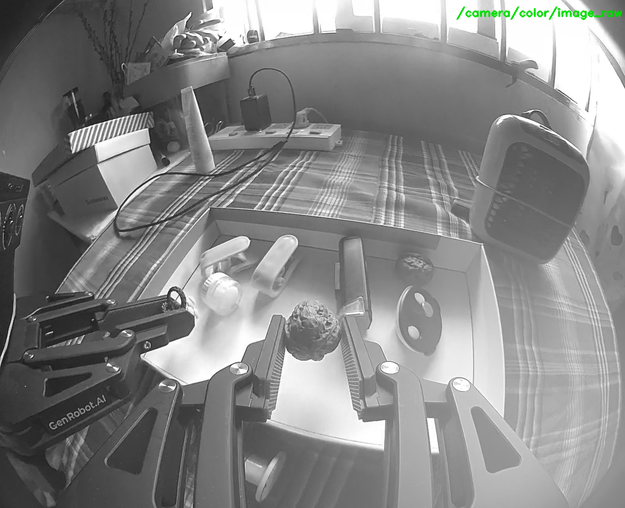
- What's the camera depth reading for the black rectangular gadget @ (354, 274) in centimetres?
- ~15.5 cm.
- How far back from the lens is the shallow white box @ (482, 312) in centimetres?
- ~13.5 cm.
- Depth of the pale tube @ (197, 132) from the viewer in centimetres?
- ~29.3 cm.
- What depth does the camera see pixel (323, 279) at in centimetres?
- ~18.6 cm.
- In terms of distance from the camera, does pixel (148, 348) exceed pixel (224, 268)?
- No.
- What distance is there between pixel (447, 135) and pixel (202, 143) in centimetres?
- ~48.0 cm.
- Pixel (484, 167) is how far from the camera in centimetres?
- ~16.3 cm.
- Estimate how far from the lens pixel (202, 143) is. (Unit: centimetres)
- ~30.9 cm.
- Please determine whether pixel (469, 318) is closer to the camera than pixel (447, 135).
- Yes.
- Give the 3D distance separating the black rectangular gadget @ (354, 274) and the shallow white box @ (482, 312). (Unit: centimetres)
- ~9.9 cm.
